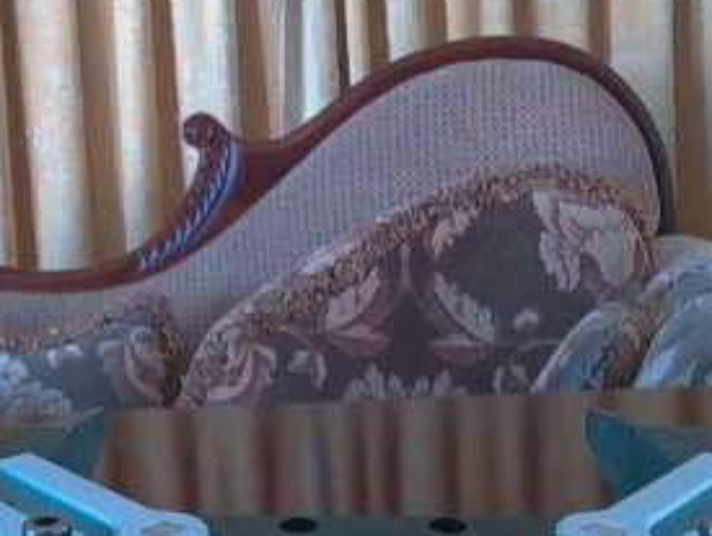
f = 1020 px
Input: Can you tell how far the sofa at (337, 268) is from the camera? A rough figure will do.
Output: Approximately 1.5 m.
